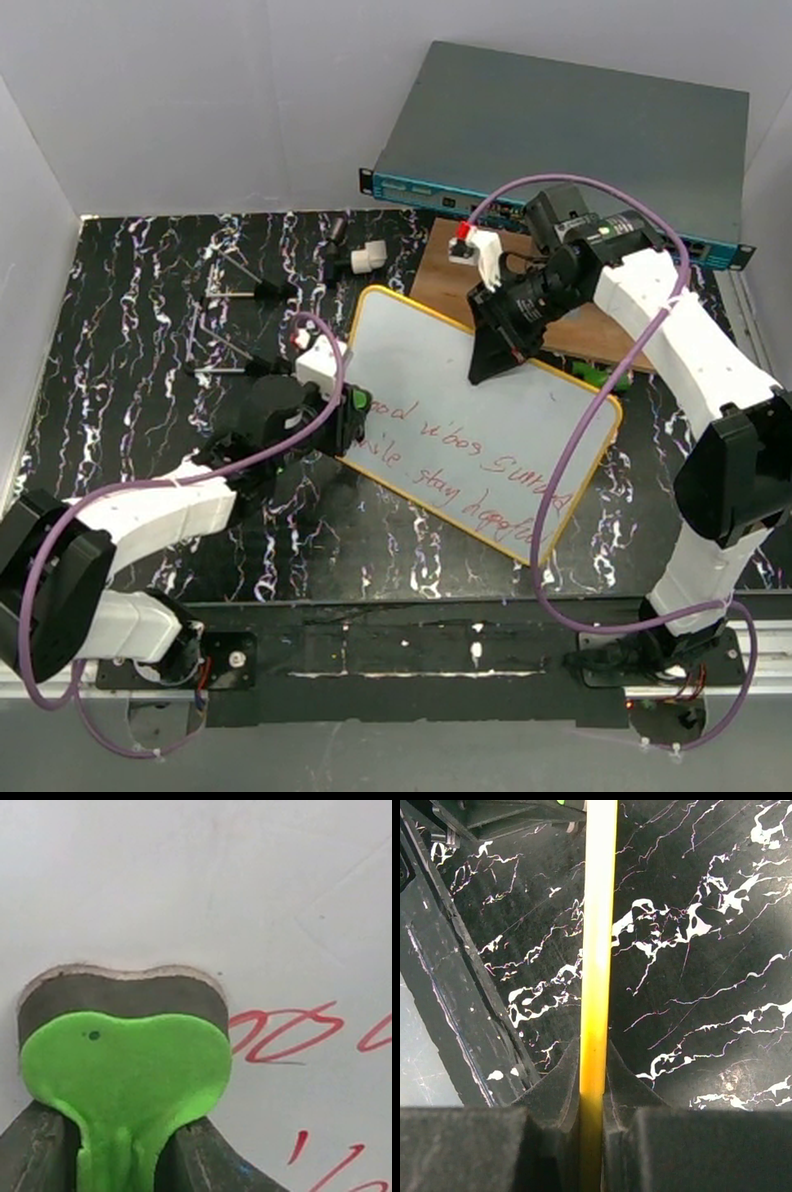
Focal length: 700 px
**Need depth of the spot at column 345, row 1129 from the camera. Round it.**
0.17m

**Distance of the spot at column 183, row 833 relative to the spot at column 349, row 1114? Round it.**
0.08m

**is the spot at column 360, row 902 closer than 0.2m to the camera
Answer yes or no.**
yes

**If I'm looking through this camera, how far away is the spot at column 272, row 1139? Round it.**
0.17m

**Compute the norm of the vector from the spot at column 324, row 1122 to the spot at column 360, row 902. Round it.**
0.06m

